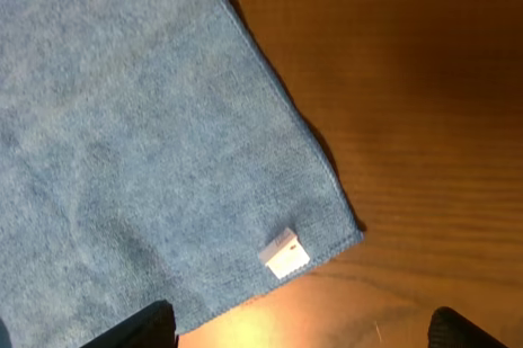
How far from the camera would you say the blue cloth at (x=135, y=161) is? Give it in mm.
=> 203mm
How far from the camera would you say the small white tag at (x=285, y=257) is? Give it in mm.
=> 202mm
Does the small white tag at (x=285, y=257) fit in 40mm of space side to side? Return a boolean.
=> true
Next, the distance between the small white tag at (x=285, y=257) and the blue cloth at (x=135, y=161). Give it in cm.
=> 10cm
